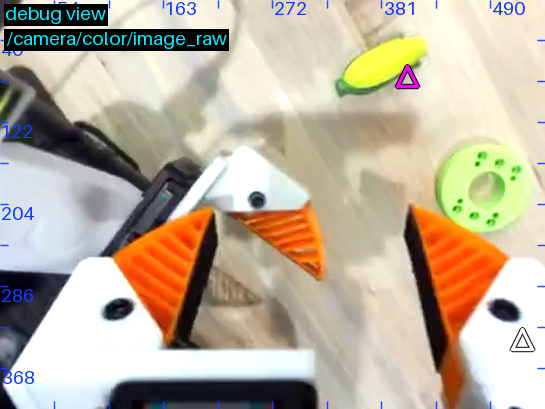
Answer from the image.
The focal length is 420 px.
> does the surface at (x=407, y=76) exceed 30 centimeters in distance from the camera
Yes
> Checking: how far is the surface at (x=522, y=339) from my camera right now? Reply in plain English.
That's 10.0 centimeters.
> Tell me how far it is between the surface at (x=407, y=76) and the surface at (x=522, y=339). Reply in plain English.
About 34.7 centimeters apart.
